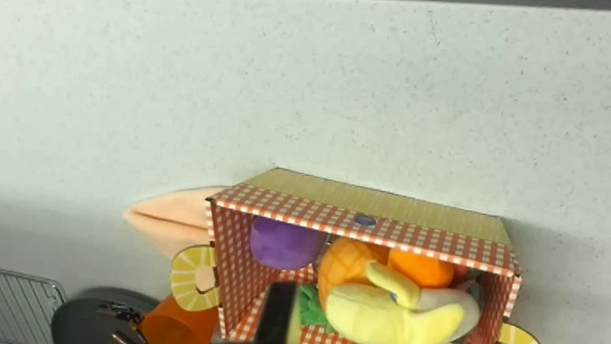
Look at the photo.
[request] What's the range from the camera to the point at x=491, y=246?
[reply] Approximately 50.7 cm
[request] closest to cam between the point at x=565, y=151 and the point at x=8, y=322?
[reply] The point at x=565, y=151
[request] Would you say the point at x=512, y=268 sits under 20 cm away from the camera? (yes/no)
[reply] No
[request] Looking at this photo, what's the depth of the point at x=65, y=67?
[reply] Approximately 65.5 cm
